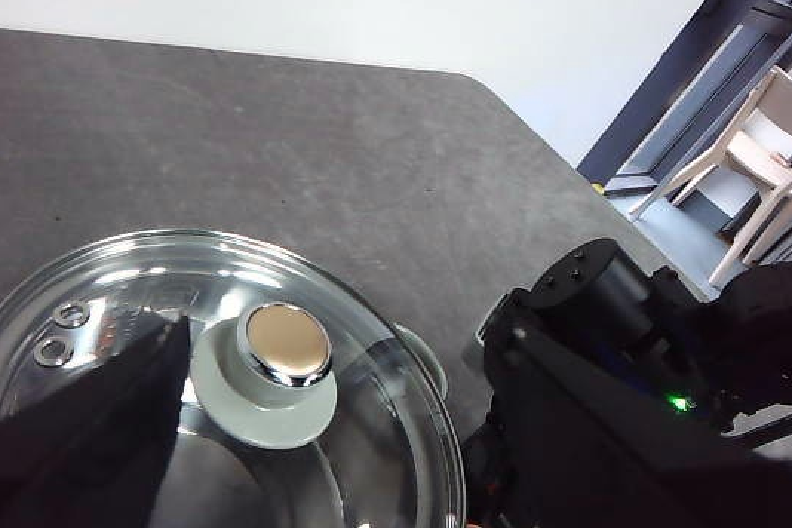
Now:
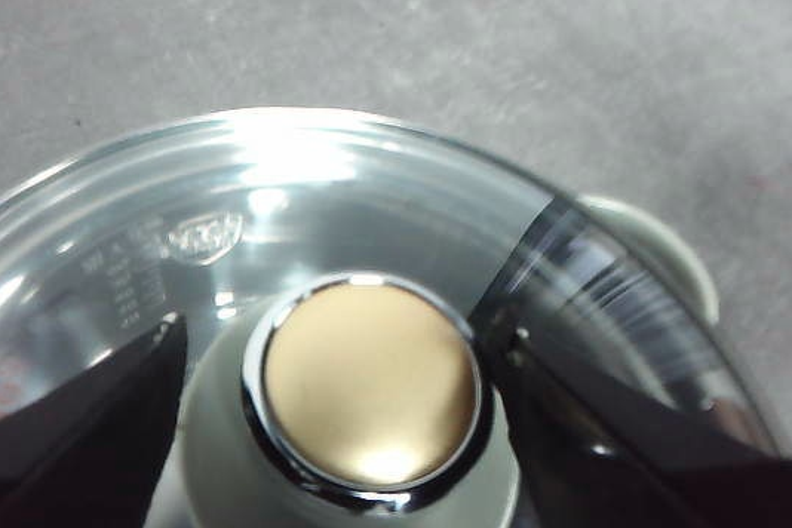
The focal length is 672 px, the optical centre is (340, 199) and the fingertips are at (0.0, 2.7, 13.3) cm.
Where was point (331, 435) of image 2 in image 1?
[274, 352]
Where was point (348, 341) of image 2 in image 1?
[282, 325]
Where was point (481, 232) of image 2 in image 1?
[336, 331]
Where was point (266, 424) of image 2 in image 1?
[249, 343]
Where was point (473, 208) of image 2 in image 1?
[333, 316]
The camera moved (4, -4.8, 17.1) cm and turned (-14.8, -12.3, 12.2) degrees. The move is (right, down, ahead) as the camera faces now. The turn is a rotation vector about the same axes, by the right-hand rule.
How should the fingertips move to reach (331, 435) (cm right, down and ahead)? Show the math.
In image 1: (274, 352)
Lens distortion: small
Without the rotation = (274, 352) rotated by (14.8, 12.3, -12.2) degrees = (433, 172)
Disparity in y = 172 - 435 = -263 px
Pixels from centre = 172 - 199 = -27 px
Depth = (focal length * move down - pixels from centre * move ahead) / disparity = (672 * (-4.8) - (-27) * 17.1) / (-263) = (-3225.6 - (-461.7)) / (-263) = -2763.9 / (-263) = 10.5 cm
Right of the camera = (x - centre x) * depth / focal length = (331 - 340) * 10.5 / 672 = -0.1 cm
Down from the camera = (y - centre y) * depth / focal length = (435 - 199) * 10.5 / 672 = 3.7 cm
From the fingertips = (right, down, depth) - fingertips = (-0.1, 3.7, 10.5) - (0.0, 2.7, 13.3) = (-0.1, 1.0, -2.8) cm
If I closed now, would that point be between the fingertips? maybe
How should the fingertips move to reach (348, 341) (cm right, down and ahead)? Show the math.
In image 1: (282, 325)
Lens distortion: small
Without the rotation = (282, 325) rotated by (14.8, 12.3, -12.2) degrees = (436, 145)
Disparity in y = 145 - 341 = -196 px
Pixels from centre = 145 - 199 = -54 px
Depth = (focal length * move down - pixels from centre * move ahead) / disparity = (672 * (-4.8) - (-54) * 17.1) / (-196) = (-3225.6 - (-923.4)) / (-196) = -2302.2 / (-196) = 11.7 cm
Right of the camera = (x - centre x) * depth / focal length = (348 - 340) * 11.7 / 672 = 0.1 cm
Down from the camera = (y - centre y) * depth / focal length = (341 - 199) * 11.7 / 672 = 2.5 cm
From the fingertips = (right, down, depth) - fingertips = (0.1, 2.5, 11.7) - (0.0, 2.7, 13.3) = (0.1, -0.2, -1.6) cm
If I closed now, would that point be between the fingertips? yes
